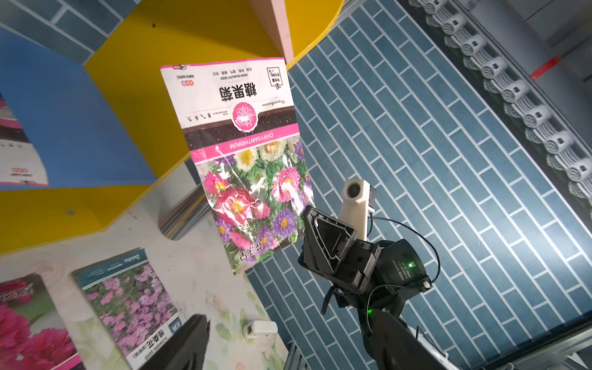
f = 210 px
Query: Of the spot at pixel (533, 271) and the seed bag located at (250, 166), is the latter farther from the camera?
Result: no
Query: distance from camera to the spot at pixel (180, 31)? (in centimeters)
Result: 29.3 cm
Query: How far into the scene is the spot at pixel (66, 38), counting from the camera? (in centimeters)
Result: 36.1 cm
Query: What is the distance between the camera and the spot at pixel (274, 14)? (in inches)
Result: 8.4 in
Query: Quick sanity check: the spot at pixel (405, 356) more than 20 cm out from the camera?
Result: no
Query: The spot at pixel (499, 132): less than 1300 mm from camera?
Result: yes
